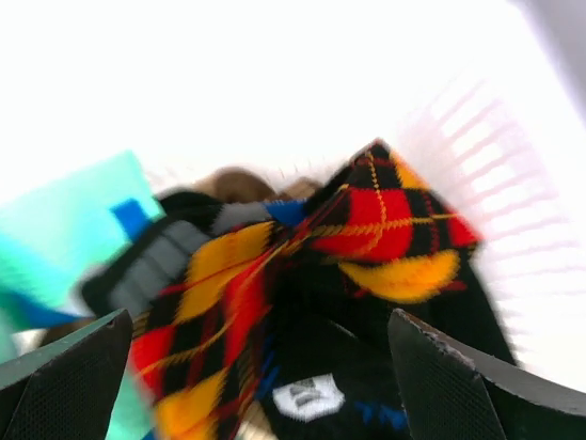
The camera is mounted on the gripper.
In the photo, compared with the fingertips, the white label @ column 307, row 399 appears lower.
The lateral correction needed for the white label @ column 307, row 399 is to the right.
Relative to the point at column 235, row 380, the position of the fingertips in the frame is higher.
